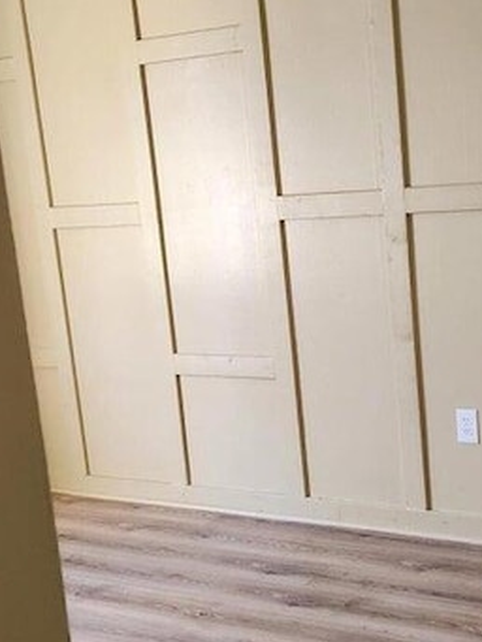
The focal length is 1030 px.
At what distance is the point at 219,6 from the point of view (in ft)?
12.5

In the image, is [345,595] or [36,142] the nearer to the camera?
[345,595]

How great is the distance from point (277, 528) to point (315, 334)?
2.60 feet

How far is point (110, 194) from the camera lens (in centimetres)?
428

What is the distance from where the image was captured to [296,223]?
3.78 metres

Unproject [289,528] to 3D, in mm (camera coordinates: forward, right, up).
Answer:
(3966, 190, -813)

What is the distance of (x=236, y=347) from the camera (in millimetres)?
4035

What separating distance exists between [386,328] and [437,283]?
0.26 metres

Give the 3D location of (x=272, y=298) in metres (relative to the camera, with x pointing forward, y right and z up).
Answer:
(3.88, 0.12, 0.08)

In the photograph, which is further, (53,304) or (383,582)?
(53,304)

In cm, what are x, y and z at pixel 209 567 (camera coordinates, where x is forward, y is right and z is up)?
(366, -11, -89)

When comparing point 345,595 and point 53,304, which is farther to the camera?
point 53,304

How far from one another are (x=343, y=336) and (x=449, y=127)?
2.76 ft

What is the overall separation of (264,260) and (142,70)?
2.90 ft

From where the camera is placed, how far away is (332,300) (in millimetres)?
3746

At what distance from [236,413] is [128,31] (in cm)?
153

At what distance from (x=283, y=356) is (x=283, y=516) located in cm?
66

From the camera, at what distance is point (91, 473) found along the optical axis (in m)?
4.64

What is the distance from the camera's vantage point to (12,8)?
435cm

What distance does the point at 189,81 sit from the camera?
396cm

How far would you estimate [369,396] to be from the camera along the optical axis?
12.2ft
